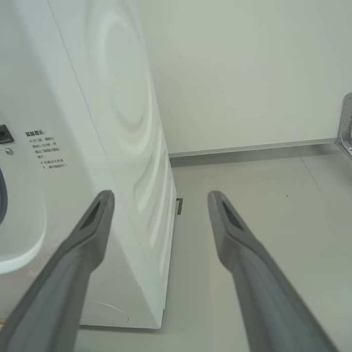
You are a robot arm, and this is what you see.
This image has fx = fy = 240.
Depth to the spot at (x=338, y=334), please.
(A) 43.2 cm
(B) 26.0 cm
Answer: A
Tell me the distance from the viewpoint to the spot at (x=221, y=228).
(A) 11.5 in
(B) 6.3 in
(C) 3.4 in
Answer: C
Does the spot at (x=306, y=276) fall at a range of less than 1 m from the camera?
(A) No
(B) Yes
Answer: B
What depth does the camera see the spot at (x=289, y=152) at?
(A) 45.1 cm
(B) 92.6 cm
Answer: B
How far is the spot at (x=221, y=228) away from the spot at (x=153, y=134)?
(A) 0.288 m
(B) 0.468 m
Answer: B
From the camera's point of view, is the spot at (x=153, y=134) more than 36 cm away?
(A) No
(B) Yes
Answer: B
